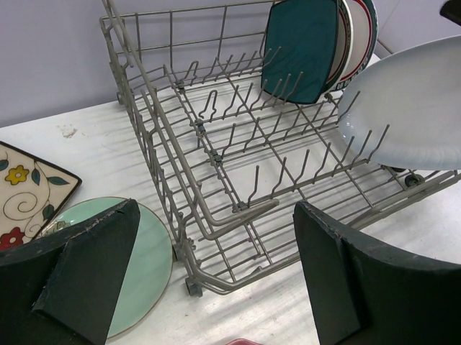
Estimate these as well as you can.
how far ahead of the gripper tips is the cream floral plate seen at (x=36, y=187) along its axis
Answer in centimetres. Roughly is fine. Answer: approximately 18 cm
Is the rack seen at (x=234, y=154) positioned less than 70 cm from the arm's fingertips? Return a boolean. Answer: true
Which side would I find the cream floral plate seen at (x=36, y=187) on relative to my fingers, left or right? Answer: left
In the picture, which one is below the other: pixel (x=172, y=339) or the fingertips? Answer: pixel (x=172, y=339)
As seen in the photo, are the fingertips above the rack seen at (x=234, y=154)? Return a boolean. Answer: false
